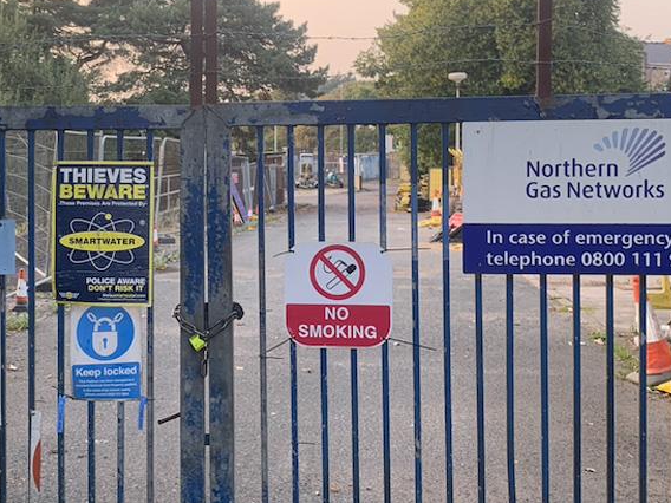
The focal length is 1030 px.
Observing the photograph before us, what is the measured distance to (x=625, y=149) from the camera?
4.19 meters

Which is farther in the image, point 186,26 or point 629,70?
point 629,70

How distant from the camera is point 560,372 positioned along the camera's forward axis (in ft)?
30.3

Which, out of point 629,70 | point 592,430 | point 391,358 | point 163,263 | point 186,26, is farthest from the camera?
point 629,70

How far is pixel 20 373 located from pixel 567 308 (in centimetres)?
737

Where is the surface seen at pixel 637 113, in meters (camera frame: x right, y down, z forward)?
(1.19, -0.55, 4.17)

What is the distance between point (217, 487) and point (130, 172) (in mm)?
1379

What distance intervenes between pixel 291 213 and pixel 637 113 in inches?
56.1

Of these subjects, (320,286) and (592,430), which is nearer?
(320,286)

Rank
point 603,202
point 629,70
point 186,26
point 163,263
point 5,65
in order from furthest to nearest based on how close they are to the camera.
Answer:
1. point 629,70
2. point 186,26
3. point 5,65
4. point 163,263
5. point 603,202

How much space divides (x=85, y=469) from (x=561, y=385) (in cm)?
422

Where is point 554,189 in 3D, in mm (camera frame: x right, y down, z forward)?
(872, -250, 4202)

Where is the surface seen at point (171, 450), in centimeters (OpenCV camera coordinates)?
(-103, 125, 643)

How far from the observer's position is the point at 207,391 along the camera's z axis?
14.3 feet

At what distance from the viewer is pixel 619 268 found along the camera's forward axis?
13.8 feet

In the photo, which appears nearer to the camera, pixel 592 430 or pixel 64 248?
pixel 64 248

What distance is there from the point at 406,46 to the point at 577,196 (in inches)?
1566

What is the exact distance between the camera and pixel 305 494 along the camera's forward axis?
5.61 meters

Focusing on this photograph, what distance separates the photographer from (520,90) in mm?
40831

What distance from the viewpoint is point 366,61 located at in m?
47.4

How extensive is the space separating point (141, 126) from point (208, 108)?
0.95 feet

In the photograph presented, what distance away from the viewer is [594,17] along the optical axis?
4230 centimetres

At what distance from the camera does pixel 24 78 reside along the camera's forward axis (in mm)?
29196
